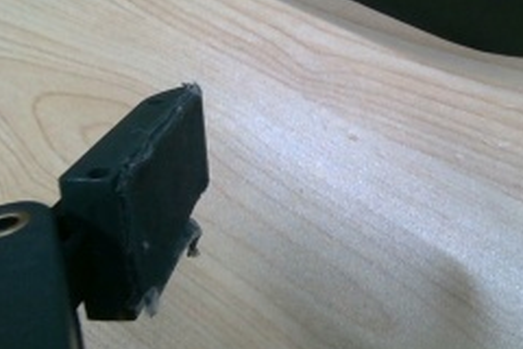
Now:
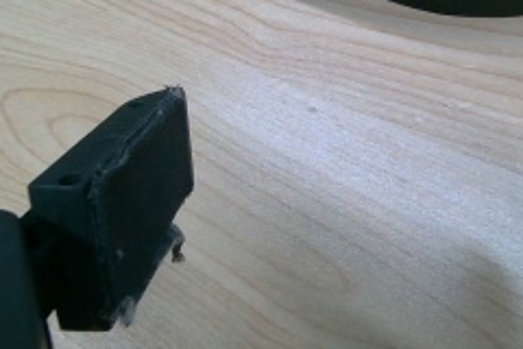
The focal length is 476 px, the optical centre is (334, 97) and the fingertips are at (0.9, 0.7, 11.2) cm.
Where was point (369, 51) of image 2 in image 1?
[409, 82]
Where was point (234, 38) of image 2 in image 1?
[274, 58]
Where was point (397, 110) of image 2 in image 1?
[437, 144]
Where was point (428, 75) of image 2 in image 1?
[468, 111]
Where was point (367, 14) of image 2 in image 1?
[408, 45]
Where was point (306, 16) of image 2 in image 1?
[346, 42]
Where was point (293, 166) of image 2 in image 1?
[332, 194]
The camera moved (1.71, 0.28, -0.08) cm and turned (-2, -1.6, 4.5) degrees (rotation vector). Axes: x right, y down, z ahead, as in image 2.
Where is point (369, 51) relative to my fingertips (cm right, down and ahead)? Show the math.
In image 1: (409, 82)
Lens distortion: small
Corrected for the turn = (409, 82) rotated by (2, 1.6, -4.5) degrees = (421, 59)
Shift in x = 421 - 369 = 52 px
Pixels from centre = 421 - 334 = 87 px
Depth = (focal length * move right - pixels from centre * move ahead) / shift = (476 * 1.71 - 87 * (-0.08)) / 52 = (813.96 - (-6.96)) / 52 = 820.92 / 52 = 15.8 cm
Right of the camera = (x - centre x) * depth / focal length = (369 - 334) * 15.8 / 476 = 1.2 cm
Down from the camera = (y - centre y) * depth / focal length = (51 - 97) * 15.8 / 476 = -1.5 cm
From the fingertips = (right, down, depth) - fingertips = (1.2, -1.5, 15.8) - (0.9, 0.7, 11.2) = (0.3, -2.2, 4.6) cm
Between the fingers? no
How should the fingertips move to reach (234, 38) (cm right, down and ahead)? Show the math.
In image 1: (274, 58)
Lens distortion: small
Corrected for the turn = (274, 58) rotated by (2, 1.6, -4.5) degrees = (284, 46)
Shift in x = 284 - 234 = 50 px
Pixels from centre = 284 - 334 = -50 px
Depth = (focal length * move right - pixels from centre * move ahead) / shift = (476 * 1.71 - (-50) * (-0.08)) / 50 = (813.96 - 4) / 50 = 809.96 / 50 = 16.2 cm
Right of the camera = (x - centre x) * depth / focal length = (234 - 334) * 16.2 / 476 = -3.4 cm
Down from the camera = (y - centre y) * depth / focal length = (38 - 97) * 16.2 / 476 = -2.0 cm
From the fingertips = (right, down, depth) - fingertips = (-3.4, -2.0, 16.2) - (0.9, 0.7, 11.2) = (-4.3, -2.7, 5.0) cm
Between the fingers? no
